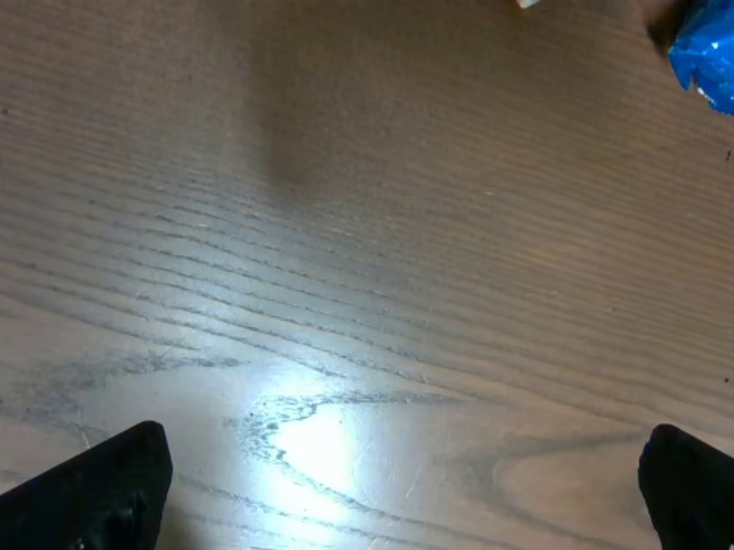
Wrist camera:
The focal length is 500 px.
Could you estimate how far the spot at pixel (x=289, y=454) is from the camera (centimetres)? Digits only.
23.9
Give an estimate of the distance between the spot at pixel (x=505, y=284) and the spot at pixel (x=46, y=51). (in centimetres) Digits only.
20.3
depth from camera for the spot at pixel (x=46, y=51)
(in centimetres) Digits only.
18.6
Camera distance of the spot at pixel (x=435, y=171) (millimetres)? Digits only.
211
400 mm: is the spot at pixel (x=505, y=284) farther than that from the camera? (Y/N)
N
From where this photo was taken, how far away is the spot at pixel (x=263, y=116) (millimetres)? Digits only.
199
